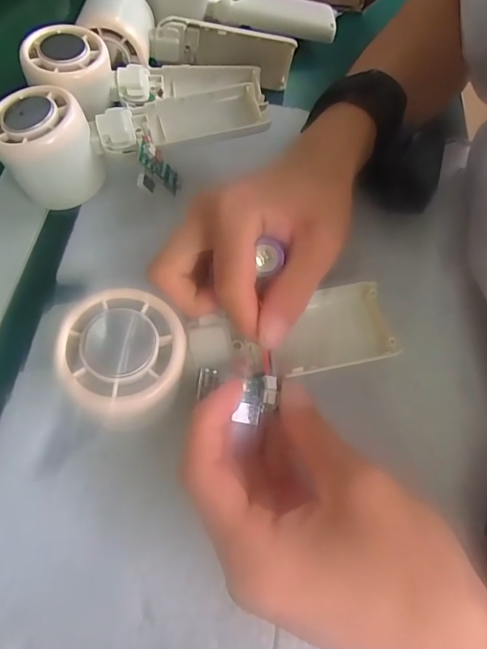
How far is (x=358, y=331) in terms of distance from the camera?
9.73 inches

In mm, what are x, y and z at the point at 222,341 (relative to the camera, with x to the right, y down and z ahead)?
(-11, 7, 224)

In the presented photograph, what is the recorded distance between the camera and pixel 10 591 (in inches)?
7.74

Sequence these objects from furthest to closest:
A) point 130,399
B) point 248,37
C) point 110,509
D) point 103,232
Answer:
1. point 248,37
2. point 103,232
3. point 110,509
4. point 130,399

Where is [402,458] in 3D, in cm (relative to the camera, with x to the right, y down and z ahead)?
(8.3, 6.9, 24.7)

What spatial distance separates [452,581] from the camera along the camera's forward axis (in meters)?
0.15

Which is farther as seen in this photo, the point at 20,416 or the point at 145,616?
the point at 20,416

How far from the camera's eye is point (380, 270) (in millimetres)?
288

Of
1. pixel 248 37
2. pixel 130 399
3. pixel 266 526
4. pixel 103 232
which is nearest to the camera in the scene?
pixel 266 526

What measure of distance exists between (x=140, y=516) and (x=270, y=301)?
117mm

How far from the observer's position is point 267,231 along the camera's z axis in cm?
20.9

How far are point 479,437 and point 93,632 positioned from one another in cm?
20.6

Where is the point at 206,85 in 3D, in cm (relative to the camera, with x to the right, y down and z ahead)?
(-2.9, -18.6, 32.9)

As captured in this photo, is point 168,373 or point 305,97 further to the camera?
point 305,97

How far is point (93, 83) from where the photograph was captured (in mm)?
279

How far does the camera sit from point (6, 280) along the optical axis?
25.9 cm

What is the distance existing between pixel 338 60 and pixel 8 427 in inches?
15.49

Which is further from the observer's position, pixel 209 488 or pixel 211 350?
pixel 211 350

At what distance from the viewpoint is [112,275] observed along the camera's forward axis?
0.27 metres

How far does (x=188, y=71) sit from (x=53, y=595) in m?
0.33

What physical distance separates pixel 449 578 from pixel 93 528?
0.15 metres

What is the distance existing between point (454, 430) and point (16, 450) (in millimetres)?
225

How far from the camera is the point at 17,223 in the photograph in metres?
0.28
